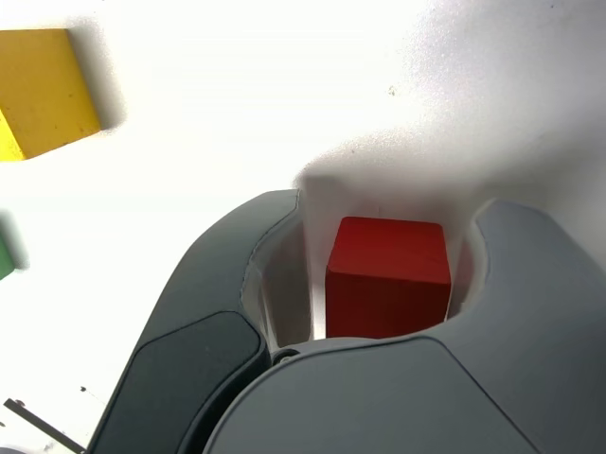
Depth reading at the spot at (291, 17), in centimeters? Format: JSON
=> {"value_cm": 12.4}
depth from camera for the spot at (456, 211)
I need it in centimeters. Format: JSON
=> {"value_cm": 14.4}
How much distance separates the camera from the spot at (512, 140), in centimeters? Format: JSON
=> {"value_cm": 12.7}
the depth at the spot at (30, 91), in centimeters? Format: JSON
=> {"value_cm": 13.0}
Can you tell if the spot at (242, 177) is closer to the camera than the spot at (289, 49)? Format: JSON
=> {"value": false}
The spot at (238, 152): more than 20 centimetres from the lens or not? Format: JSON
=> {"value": false}
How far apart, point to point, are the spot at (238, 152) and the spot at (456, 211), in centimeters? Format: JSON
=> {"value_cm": 9.1}
